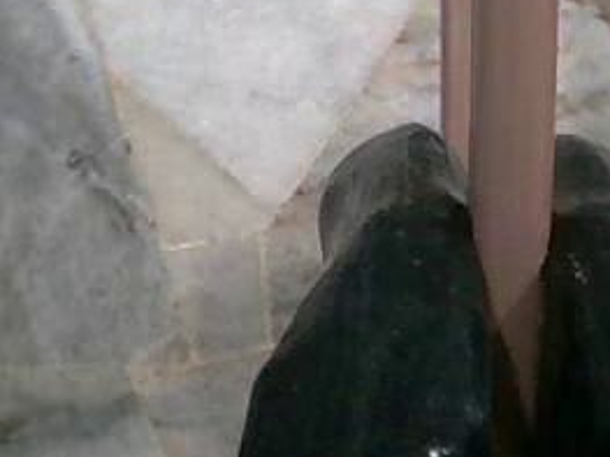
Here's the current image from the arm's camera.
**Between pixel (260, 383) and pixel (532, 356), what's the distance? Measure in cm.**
2.1 centimeters

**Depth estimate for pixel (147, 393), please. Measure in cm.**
76.5 centimeters

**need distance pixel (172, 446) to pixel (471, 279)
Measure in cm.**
73.5 centimeters

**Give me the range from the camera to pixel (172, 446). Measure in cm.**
77.4 centimeters

